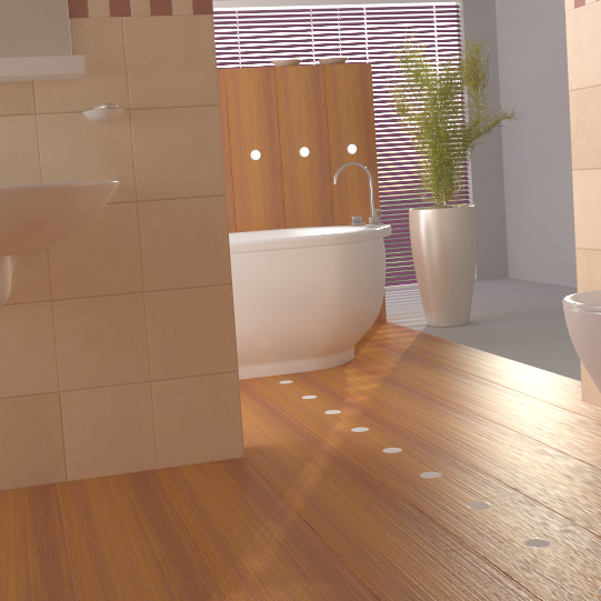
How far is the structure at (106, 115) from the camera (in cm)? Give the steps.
Edge pixels: (82, 112), (125, 109)
Real size: about 12.0 cm
Size in pixels = sqrt((125 - 82)^2 + (112 - 109)^2) = 43 px
Focal length: about 990 px
Distance = focal length * real size / size in pixels = 990 * 12.0 / 43 = 276.3 cm
